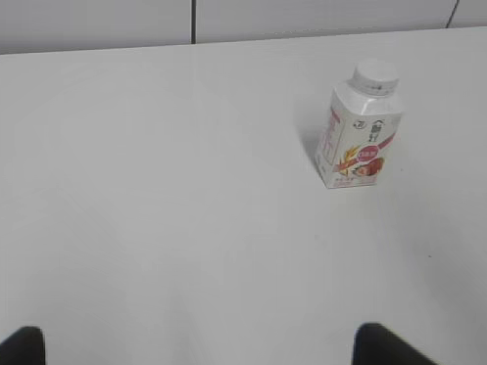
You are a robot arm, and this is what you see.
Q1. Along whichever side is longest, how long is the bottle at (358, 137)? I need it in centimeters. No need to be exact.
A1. That's around 12 cm.

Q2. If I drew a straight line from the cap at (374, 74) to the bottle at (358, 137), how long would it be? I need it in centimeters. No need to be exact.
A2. 5 cm

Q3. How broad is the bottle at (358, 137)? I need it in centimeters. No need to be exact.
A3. Close to 6 cm.

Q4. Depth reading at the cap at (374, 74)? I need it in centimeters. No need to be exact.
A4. Somewhere near 40 cm.

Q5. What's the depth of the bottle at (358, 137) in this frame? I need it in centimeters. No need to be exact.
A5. Approximately 43 cm.

